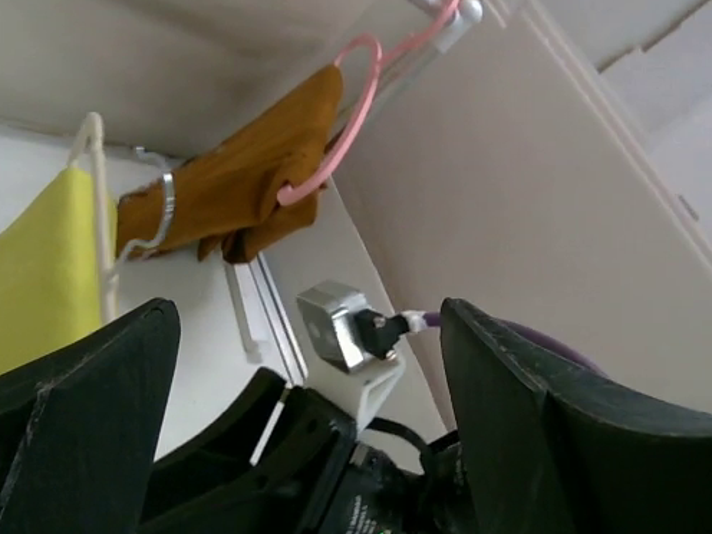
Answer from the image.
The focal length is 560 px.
closer to viewer point <58, 435> vs point <470, 511>: point <58, 435>
point <50, 441> or point <696, 240> in front: point <50, 441>
depth of point <557, 61> (centimetres): 82
depth to point <557, 451> (centimetres): 7
Euclidean distance point <188, 412> to point <58, 435> (centimetres): 66
point <188, 412> distance to camera (centimetres): 70
